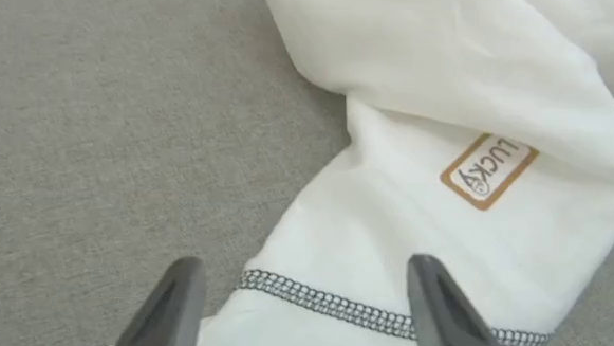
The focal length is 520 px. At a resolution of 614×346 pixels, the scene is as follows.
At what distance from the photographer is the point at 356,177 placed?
0.197 meters

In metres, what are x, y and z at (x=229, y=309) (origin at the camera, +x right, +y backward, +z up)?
(-0.026, -0.168, -0.045)

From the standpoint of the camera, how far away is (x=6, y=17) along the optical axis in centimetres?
28.4

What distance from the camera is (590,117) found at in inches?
7.65

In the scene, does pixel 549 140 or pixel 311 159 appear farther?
pixel 311 159

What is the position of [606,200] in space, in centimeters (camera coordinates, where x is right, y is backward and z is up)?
(11.4, -20.0, -1.1)

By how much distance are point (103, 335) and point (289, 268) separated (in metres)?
0.066

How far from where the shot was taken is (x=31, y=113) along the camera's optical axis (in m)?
0.228

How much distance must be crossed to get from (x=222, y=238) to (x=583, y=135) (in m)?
0.136

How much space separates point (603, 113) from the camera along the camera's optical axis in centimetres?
19.6

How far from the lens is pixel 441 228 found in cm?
18.8

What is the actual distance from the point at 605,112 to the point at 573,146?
18 mm

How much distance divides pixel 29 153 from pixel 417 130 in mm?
160

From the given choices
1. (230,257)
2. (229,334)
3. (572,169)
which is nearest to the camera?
(229,334)

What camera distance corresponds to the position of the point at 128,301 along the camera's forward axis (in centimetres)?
17.1

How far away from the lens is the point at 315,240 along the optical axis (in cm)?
18.6

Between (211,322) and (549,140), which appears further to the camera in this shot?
(549,140)

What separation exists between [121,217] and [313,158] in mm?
81

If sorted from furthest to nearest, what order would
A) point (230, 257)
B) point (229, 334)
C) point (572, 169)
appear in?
1. point (572, 169)
2. point (230, 257)
3. point (229, 334)

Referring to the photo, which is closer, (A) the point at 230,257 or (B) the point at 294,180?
(A) the point at 230,257

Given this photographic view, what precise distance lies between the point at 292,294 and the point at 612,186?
0.130 meters

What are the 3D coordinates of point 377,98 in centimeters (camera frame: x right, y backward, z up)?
(2.8, -21.7, 3.0)

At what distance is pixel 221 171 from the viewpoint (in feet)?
0.697
